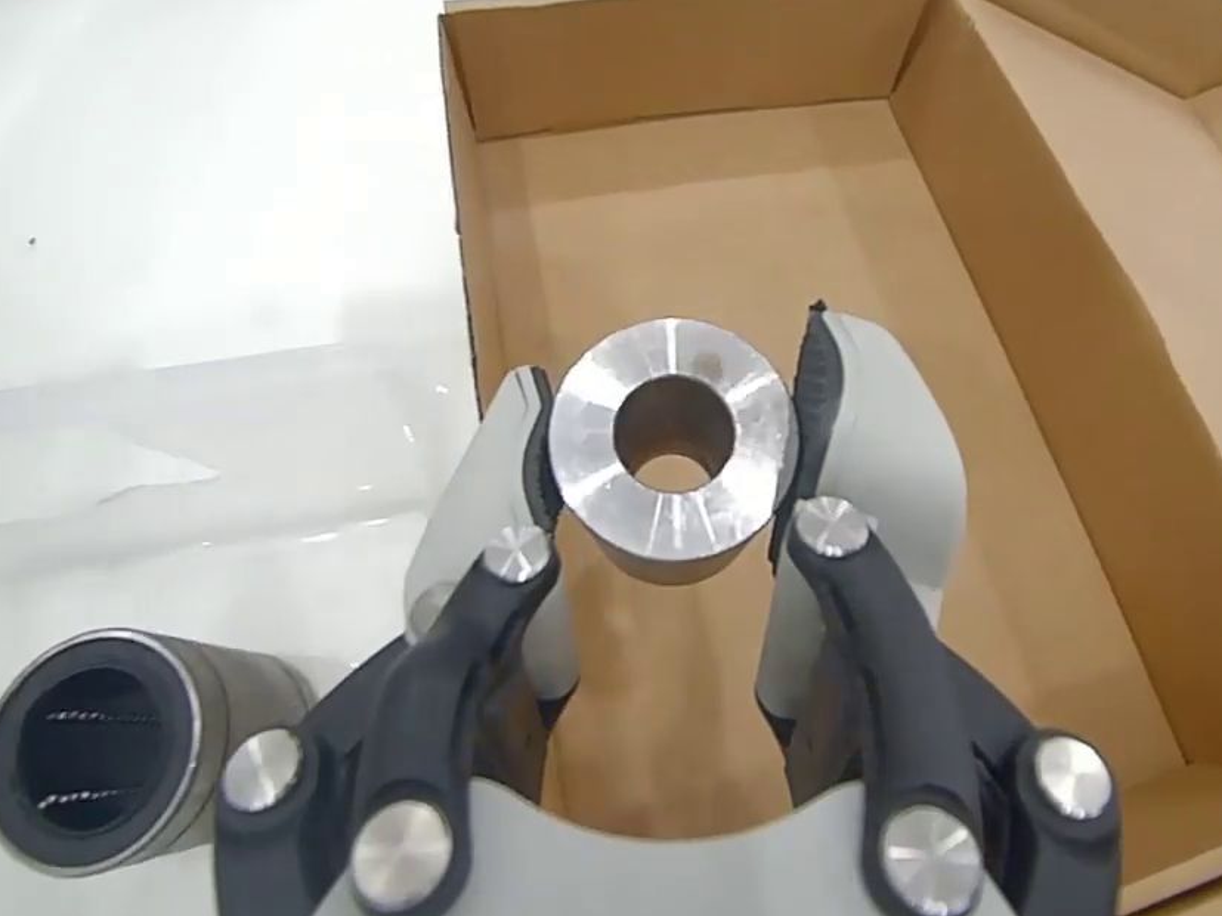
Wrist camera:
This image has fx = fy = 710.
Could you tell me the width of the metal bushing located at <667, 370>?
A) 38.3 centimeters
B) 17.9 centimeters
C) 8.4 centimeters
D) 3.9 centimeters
D)
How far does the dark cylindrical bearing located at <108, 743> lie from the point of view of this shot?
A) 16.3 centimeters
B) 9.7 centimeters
A)
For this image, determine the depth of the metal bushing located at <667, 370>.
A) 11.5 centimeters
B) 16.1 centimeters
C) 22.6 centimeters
A)
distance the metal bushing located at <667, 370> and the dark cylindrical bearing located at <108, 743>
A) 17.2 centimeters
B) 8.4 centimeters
A)
